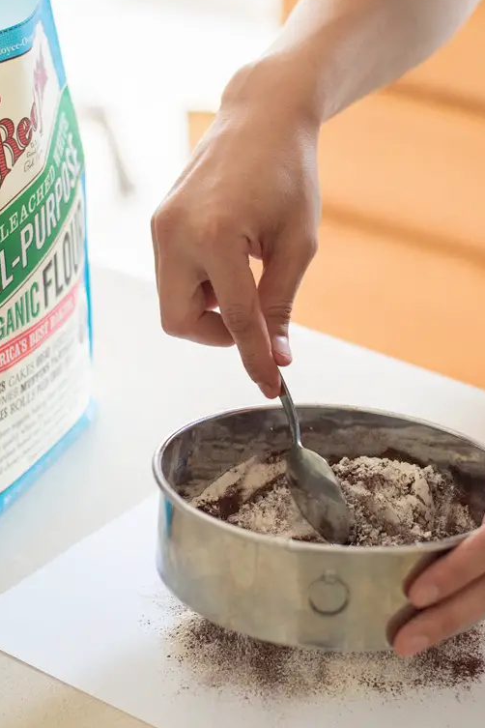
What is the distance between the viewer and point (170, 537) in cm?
61

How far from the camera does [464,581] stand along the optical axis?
0.57 metres

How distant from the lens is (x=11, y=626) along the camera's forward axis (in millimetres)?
678

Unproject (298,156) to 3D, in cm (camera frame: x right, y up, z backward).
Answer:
(4, 15, -73)

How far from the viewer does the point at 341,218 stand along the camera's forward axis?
66.1 inches

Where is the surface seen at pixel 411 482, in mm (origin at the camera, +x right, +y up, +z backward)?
(118, -83, -721)

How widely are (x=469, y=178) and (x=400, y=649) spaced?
105 centimetres

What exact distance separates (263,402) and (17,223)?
32cm

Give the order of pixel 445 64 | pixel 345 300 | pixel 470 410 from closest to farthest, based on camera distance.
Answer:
pixel 470 410 < pixel 445 64 < pixel 345 300

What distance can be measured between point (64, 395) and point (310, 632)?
38 cm

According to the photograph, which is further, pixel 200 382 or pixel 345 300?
pixel 345 300

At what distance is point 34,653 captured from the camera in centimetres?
65

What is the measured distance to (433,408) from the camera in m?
0.97

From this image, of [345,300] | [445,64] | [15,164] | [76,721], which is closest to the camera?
[76,721]

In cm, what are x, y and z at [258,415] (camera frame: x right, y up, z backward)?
(1, -4, -74)

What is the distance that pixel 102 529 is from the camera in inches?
31.0

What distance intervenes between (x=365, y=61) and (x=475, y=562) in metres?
0.45

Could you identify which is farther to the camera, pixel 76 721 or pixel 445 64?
pixel 445 64

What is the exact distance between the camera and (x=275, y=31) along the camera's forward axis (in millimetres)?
1751

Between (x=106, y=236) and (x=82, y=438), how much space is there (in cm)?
159

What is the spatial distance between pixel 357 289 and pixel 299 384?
0.74 m

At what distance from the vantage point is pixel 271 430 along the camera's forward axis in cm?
75
